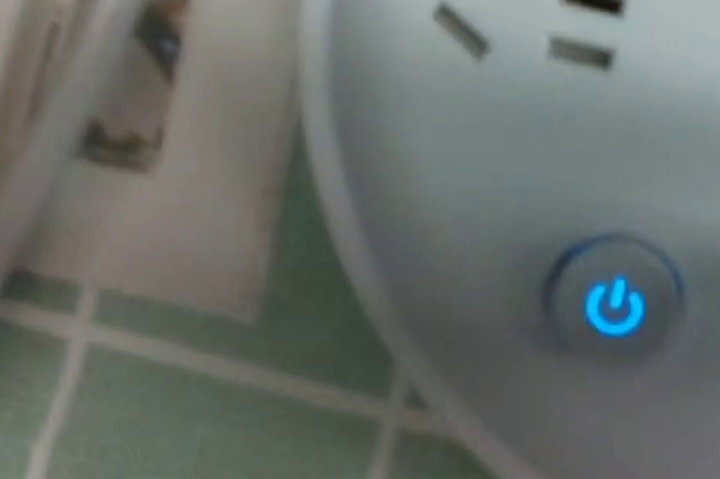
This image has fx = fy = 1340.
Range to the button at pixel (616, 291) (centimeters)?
15.6 centimeters
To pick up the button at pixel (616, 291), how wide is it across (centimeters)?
1.6 centimeters
